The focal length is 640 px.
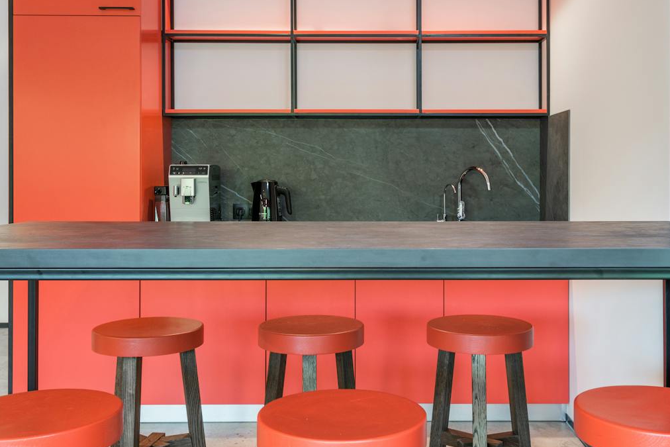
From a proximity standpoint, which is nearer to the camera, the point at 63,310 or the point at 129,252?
the point at 129,252

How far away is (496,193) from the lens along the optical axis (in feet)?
12.2

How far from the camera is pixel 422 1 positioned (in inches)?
142

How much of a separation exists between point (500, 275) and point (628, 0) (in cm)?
167

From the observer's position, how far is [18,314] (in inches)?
129

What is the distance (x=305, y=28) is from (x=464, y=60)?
95 centimetres

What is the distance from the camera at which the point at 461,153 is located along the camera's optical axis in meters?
3.74

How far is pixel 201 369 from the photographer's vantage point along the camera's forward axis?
3.33 metres

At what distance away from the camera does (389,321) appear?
3.23m

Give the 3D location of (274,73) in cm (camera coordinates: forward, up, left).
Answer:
(373, 89, 35)

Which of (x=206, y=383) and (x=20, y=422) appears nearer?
(x=20, y=422)

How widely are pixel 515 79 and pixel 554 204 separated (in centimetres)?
79

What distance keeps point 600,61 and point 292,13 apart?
67.8 inches

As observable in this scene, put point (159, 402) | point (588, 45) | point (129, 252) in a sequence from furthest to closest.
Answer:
point (159, 402), point (588, 45), point (129, 252)

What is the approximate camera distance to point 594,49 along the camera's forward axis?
9.04 feet

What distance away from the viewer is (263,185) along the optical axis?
11.7ft

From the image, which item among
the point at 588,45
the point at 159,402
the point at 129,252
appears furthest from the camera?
the point at 159,402

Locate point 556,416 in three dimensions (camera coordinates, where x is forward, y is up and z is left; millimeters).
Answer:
(3394, -1003, -1162)

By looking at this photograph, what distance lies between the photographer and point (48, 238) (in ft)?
5.22

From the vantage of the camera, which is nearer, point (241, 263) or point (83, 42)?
point (241, 263)

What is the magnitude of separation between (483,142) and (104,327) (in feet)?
7.88

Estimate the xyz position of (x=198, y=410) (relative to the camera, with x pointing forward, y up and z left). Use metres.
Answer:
(2.23, -0.62, 0.46)

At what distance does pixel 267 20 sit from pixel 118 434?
9.10ft
